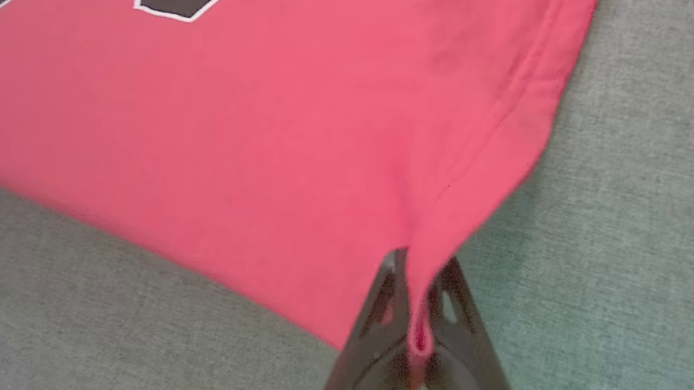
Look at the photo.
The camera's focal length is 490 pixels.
The spot at pixel (640, 316) — depth?
Answer:
134 mm.
Can you measure the spot at pixel (669, 248) to the spot at pixel (49, 2)?
Answer:
271 mm.
depth from camera for the spot at pixel (669, 248)
Answer:
137 mm.
Is the spot at pixel (223, 349) less than 240 mm away from where the picture was taken? True or false?
Answer:
True.
Could you check if the spot at pixel (477, 73) is closer to the camera than 90 mm? True or false?
Answer:
False.
